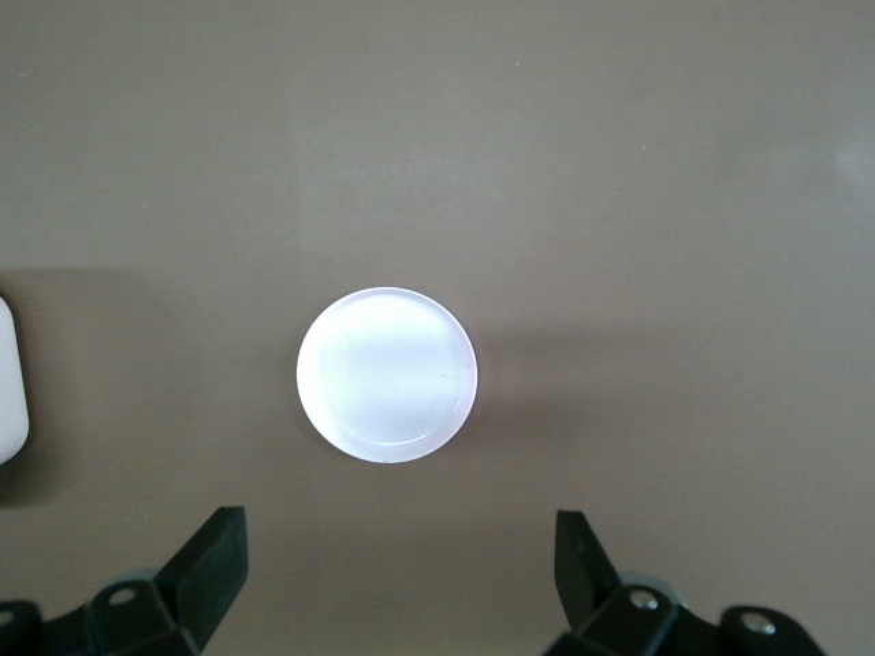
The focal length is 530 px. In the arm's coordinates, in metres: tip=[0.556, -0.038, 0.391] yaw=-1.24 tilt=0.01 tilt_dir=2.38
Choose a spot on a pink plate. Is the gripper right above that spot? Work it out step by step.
Pink plate: pixel (386, 375)
Where the gripper would land: (430, 342)
Gap right in the image ≈ -0.047 m
Gap up in the image ≈ -0.033 m
Image right, in the arm's axes = (cos(yaw), sin(yaw)) = (cos(-1.24), sin(-1.24)) = (0.325, -0.946)
Image up, in the arm's axes = (-sin(yaw), cos(yaw)) = (0.946, 0.325)
Move = gap right × image right + gap up × image up = -0.047 × (0.325, -0.946) + (-0.033) × (0.946, 0.325) = (-0.046, 0.034) m
New position = tip + move = (0.556, -0.038) + (-0.046, 0.034) = (0.510, -0.004) m
Length of the move = √((-0.046)² + 0.034²) = 0.057 m
Lined up (within 0.02 m)? 0.057 ≥ 0.02, so no
